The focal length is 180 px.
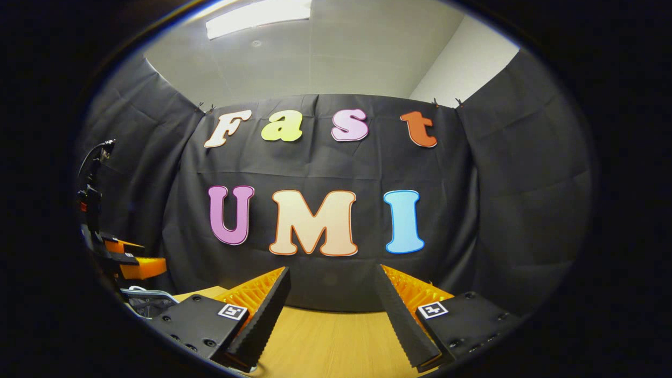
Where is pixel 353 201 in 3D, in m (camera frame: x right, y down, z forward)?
(0.071, 0.057, 0.707)

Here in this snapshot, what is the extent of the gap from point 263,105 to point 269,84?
1523mm

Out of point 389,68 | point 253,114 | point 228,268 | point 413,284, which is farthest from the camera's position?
point 389,68

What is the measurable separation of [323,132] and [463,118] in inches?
34.99

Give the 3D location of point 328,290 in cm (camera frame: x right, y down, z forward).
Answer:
(-2.9, 45.3, 57.7)

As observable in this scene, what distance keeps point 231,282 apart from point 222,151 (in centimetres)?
75.4

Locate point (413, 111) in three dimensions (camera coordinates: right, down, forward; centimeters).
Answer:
(45.6, -52.2, 86.7)

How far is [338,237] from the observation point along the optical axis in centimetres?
65.0

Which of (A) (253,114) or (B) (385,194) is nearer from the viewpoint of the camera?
(B) (385,194)

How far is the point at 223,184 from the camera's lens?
2.322 ft

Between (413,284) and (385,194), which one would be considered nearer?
(413,284)

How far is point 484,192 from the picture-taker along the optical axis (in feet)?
2.15

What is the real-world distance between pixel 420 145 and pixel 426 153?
57mm

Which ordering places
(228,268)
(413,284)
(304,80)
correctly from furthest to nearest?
(304,80) → (228,268) → (413,284)

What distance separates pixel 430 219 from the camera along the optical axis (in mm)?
665

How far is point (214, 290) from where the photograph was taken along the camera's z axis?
21.03 inches

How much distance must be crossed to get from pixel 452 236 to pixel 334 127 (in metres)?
0.84

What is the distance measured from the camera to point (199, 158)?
2.550ft

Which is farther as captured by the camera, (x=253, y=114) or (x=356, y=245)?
(x=253, y=114)

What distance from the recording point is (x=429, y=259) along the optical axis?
61.7 cm

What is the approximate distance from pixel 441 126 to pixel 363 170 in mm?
586

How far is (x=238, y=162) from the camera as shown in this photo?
2.474ft

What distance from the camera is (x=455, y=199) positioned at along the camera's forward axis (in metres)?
0.69
